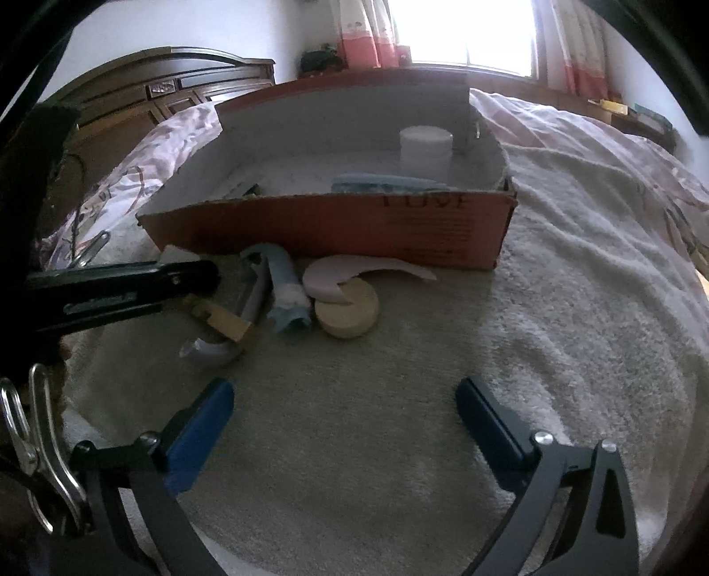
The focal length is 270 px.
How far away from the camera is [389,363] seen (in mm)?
119

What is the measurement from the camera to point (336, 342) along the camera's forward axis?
0.131m

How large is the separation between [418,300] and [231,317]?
0.095 metres

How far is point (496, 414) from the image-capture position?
7.3 cm

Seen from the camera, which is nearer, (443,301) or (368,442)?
(368,442)

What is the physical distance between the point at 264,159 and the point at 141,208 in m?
0.163

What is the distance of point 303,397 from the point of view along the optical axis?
0.117 metres

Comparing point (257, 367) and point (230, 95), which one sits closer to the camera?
point (257, 367)

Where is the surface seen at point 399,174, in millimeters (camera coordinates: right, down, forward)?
(49, -110, 212)

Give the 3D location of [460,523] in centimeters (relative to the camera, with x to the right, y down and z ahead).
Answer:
(4.5, 8.5, 7.1)

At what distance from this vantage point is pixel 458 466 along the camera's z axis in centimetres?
8.6

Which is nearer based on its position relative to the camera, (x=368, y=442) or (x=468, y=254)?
(x=368, y=442)

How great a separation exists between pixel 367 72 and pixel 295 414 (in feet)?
0.894

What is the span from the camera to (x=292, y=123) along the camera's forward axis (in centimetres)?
24.3

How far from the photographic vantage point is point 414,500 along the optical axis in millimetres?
82

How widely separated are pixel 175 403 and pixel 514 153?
14.69 inches

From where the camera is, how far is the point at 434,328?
0.126 metres

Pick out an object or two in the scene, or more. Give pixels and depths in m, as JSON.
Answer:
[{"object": "cream blanket", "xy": [554, 288], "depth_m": 0.124}]
